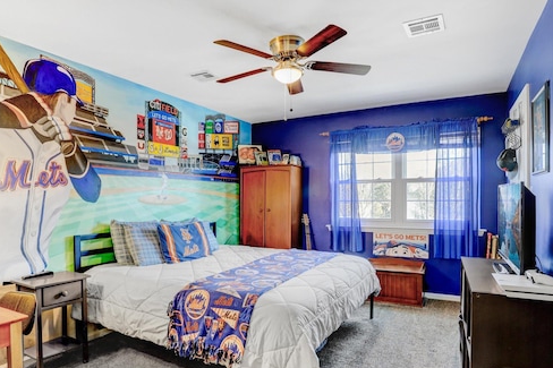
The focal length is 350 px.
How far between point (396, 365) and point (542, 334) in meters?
1.29

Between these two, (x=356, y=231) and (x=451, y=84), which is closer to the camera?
(x=451, y=84)

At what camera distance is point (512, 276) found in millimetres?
2023

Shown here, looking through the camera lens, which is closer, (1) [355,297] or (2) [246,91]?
(1) [355,297]

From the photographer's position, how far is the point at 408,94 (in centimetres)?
449

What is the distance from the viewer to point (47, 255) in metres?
3.01

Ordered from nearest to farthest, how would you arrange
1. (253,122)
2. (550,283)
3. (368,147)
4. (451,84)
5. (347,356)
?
(550,283) < (347,356) < (451,84) < (368,147) < (253,122)

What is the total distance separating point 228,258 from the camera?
372cm

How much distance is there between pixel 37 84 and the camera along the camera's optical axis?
10.0 ft

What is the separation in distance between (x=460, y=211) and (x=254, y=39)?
10.9ft

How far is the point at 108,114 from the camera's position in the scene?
3.65 metres

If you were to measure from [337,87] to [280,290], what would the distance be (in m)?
2.64

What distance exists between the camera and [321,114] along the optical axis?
18.0ft

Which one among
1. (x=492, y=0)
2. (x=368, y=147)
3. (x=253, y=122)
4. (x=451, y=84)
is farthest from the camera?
(x=253, y=122)

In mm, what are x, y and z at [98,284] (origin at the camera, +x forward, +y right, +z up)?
(2996, -1559, -883)

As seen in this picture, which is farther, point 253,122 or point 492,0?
point 253,122

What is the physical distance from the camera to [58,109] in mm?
3196

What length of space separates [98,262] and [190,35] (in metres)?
2.30

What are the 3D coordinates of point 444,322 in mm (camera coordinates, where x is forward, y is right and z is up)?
(3745, 1816, -1498)

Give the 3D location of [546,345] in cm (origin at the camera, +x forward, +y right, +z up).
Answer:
(174, 136, -82)

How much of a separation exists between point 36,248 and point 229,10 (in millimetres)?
2487

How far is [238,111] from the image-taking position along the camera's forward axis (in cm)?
526

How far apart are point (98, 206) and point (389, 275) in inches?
139
